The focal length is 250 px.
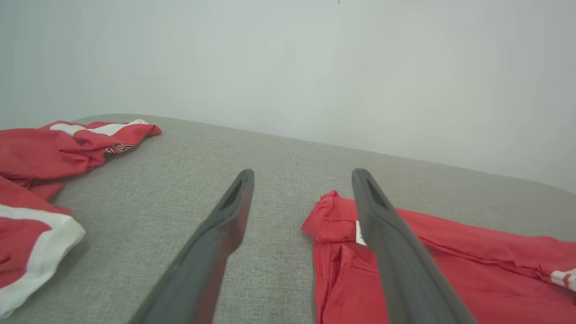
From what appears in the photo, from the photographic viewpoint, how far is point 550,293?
20.3cm

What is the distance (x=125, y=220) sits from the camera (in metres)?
0.22

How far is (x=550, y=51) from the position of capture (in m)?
0.52

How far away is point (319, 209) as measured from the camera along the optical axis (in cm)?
23.6

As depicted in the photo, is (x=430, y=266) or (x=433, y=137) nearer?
(x=430, y=266)

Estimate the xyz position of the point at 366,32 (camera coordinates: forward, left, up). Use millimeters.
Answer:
(517, -169, 280)

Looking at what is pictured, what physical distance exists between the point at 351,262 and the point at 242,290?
9.3cm

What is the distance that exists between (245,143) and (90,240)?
9.23 inches

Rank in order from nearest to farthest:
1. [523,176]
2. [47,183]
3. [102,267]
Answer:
[102,267] < [47,183] < [523,176]

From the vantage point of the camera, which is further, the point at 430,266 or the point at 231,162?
the point at 231,162

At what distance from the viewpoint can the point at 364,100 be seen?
583 millimetres

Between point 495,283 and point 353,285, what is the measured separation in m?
0.14

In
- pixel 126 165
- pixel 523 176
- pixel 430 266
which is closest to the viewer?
pixel 430 266

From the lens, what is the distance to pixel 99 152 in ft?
0.92

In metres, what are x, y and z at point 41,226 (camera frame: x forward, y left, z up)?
(0.168, 0.173, -0.045)

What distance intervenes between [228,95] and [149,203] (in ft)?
1.29

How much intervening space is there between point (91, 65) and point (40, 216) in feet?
1.74

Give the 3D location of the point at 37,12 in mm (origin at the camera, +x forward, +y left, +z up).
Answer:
(510, 536, 320)

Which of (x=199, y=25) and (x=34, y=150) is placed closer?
(x=34, y=150)

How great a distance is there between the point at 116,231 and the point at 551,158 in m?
1.02

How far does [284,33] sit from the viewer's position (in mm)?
524

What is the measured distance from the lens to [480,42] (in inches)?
20.36

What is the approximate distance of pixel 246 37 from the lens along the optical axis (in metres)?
0.53
